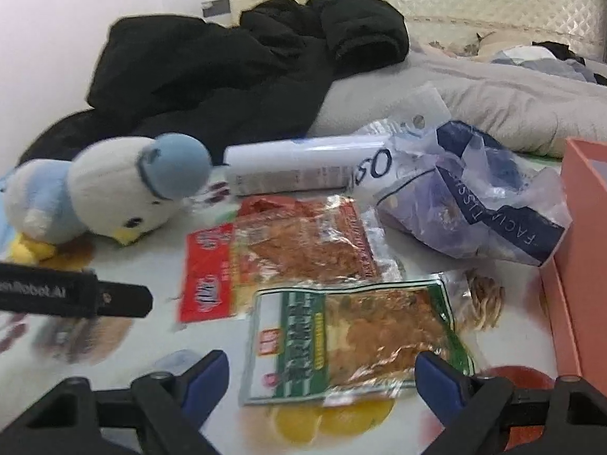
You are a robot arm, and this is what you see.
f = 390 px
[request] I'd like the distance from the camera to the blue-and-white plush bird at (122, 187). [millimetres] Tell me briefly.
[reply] Estimated at 324 mm.
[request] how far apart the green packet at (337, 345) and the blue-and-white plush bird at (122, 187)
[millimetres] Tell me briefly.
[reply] About 244 mm.
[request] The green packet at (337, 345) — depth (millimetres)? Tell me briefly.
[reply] Somewhere near 252 mm.
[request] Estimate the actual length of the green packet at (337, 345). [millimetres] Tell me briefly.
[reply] About 140 mm.
